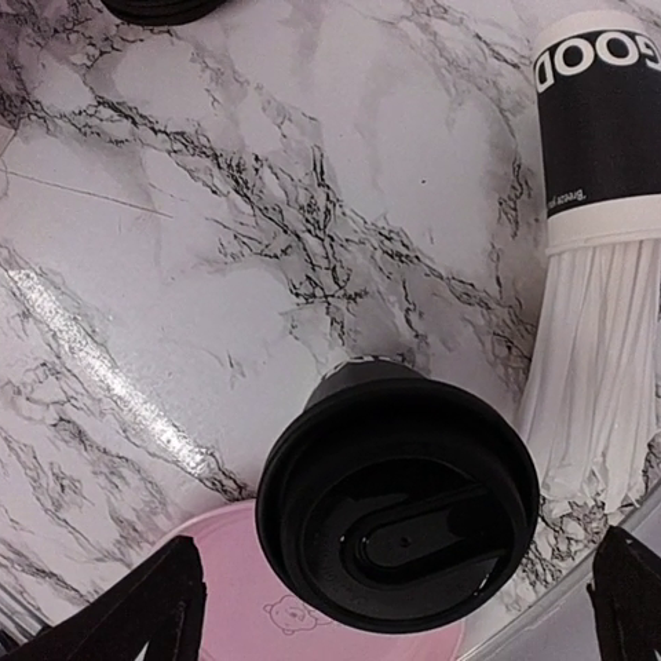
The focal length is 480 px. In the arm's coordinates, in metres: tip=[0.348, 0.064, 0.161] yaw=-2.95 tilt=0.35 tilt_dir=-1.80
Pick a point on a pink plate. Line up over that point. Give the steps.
Pink plate: pixel (255, 620)
Where the gripper would land: (383, 507)
Error right in the picture ≈ -0.068 m
Error up in the picture ≈ -0.153 m
Picture right, in the arm's axes = (cos(yaw), sin(yaw)) = (cos(-2.95), sin(-2.95)) = (-0.982, -0.190)
Picture up, in the arm's axes = (-sin(yaw), cos(yaw)) = (0.190, -0.982)
Move = error right × picture right + error up × picture up = -0.068 × (-0.982, -0.190) + (-0.153) × (0.190, -0.982) = (0.038, 0.163) m
New position = tip + move = (0.348, 0.064) + (0.038, 0.163) = (0.386, 0.227) m
Length of the move = √(0.038² + 0.163²) = 0.167 m
Lined up already (within 0.02 m)? 0.167 ≥ 0.02, so no
